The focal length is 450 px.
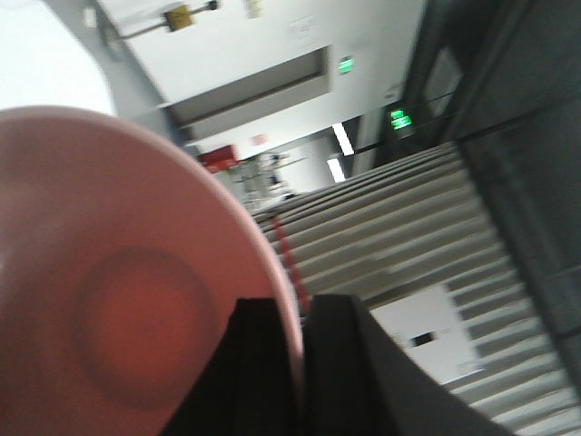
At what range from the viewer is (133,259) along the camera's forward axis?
0.16 m

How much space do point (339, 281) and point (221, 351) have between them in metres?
3.40

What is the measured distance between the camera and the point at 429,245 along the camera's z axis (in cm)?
337.0

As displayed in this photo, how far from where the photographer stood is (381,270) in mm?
3393

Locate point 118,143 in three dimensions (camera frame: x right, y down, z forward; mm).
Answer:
(-46, -17, 122)

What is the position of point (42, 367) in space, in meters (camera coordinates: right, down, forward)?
(-0.085, 0.055, 0.156)

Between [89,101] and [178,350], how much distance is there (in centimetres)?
60.6

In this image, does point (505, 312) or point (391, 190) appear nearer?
point (505, 312)

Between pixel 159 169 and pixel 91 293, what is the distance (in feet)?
0.20

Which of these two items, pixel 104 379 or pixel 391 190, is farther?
pixel 391 190

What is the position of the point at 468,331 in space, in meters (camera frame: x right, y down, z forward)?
(1.139, 0.784, 2.833)

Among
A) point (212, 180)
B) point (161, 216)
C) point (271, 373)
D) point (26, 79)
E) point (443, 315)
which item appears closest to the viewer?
point (271, 373)

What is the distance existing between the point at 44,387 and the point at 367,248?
11.114 feet

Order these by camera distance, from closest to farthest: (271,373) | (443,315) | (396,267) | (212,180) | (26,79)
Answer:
(271,373) < (212,180) < (26,79) < (443,315) < (396,267)

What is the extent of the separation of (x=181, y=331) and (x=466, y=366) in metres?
2.87

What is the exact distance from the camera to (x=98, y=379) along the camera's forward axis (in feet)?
0.52

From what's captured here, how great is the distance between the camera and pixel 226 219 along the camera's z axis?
0.418ft

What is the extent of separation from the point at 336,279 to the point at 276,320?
3.39 metres

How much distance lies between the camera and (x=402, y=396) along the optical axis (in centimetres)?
7.7

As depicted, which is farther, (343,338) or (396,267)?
(396,267)

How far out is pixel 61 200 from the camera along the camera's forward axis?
0.462ft

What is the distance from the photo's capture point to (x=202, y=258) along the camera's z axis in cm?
15.2

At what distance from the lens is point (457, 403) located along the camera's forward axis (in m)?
0.07
